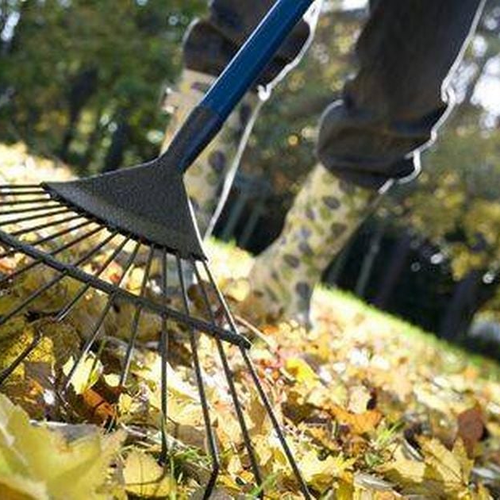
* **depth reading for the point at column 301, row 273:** 229 cm
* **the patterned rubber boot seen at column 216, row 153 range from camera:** 206 cm
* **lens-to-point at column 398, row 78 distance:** 220 cm
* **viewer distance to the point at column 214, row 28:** 203 cm
